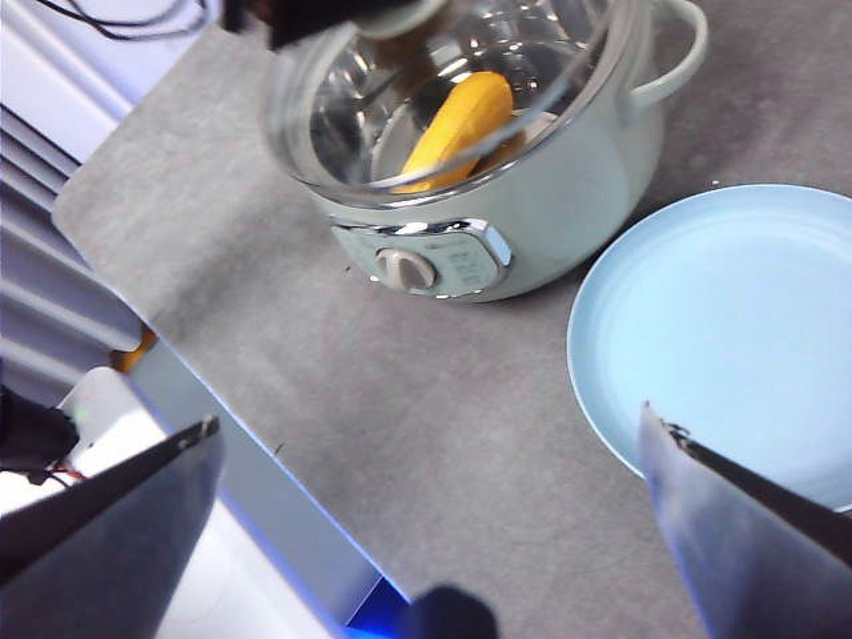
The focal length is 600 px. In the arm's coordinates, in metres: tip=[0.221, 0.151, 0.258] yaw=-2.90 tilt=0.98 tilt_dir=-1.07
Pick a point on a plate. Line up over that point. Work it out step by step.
Plate: pixel (727, 333)
Spot straight below the gripper: (592, 591)
Gap right in the picture ≈ 0.100 m
Gap up in the picture ≈ 0.135 m
Picture right, in the arm's axes = (cos(yaw), sin(yaw)) = (cos(-2.90), sin(-2.90)) = (-0.971, -0.239)
Picture up, in the arm's axes = (-sin(yaw), cos(yaw)) = (0.239, -0.971)
Move = gap right × picture right + gap up × picture up = 0.100 × (-0.971, -0.239) + 0.135 × (0.239, -0.971) = (-0.065, -0.155) m
Target = tip + move = (0.221, 0.151) + (-0.065, -0.155) = (0.156, -0.004) m
Distance to move = √((-0.065)² + (-0.155)²) = 0.168 m
Lined up already (within 0.02 m)? 0.168 ≥ 0.02, so no
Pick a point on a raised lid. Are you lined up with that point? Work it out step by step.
Raised lid: pixel (333, 119)
Spot straight below the gripper: (592, 591)
Gap right in the picture ≈ -0.127 m
Gap up in the picture ≈ 0.299 m
Picture right, in the arm's axes = (cos(yaw), sin(yaw)) = (cos(-2.90), sin(-2.90)) = (-0.971, -0.239)
Picture up, in the arm's axes = (-sin(yaw), cos(yaw)) = (0.239, -0.971)
Move = gap right × picture right + gap up × picture up = -0.127 × (-0.971, -0.239) + 0.299 × (0.239, -0.971) = (0.195, -0.260) m
Target = tip + move = (0.221, 0.151) + (0.195, -0.260) = (0.416, -0.109) m
Distance to move = √(0.195² + (-0.260)²) = 0.325 m
Lined up (within 0.02 m)? 0.325 ≥ 0.02, so no
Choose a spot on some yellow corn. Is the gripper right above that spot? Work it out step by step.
Yellow corn: pixel (454, 128)
Spot straight below the gripper: (592, 591)
Gap right in the picture ≈ -0.042 m
Gap up in the picture ≈ 0.278 m
Picture right, in the arm's axes = (cos(yaw), sin(yaw)) = (cos(-2.90), sin(-2.90)) = (-0.971, -0.239)
Picture up, in the arm's axes = (-sin(yaw), cos(yaw)) = (0.239, -0.971)
Move = gap right × picture right + gap up × picture up = -0.042 × (-0.971, -0.239) + 0.278 × (0.239, -0.971) = (0.107, -0.260) m
Target = tip + move = (0.221, 0.151) + (0.107, -0.260) = (0.328, -0.109) m
Distance to move = √(0.107² + (-0.260)²) = 0.281 m
Lined up (within 0.02 m)? 0.281 ≥ 0.02, so no
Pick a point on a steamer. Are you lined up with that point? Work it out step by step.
Steamer: pixel (561, 201)
Spot straight below the gripper: (592, 591)
Gap right in the picture ≈ 0.021 m (as if seen from straight overhead; perspective puts the point's pixel left of the landing spot)
Gap up in the picture ≈ 0.191 m
Picture right, in the arm's axes = (cos(yaw), sin(yaw)) = (cos(-2.90), sin(-2.90)) = (-0.971, -0.239)
Picture up, in the arm's axes = (-sin(yaw), cos(yaw)) = (0.239, -0.971)
Move = gap right × picture right + gap up × picture up = 0.021 × (-0.971, -0.239) + 0.191 × (0.239, -0.971) = (0.025, -0.190) m
Target = tip + move = (0.221, 0.151) + (0.025, -0.190) = (0.246, -0.039) m
Distance to move = √(0.025² + (-0.190)²) = 0.192 m
Lined up (within 0.02 m)? 0.192 ≥ 0.02, so no
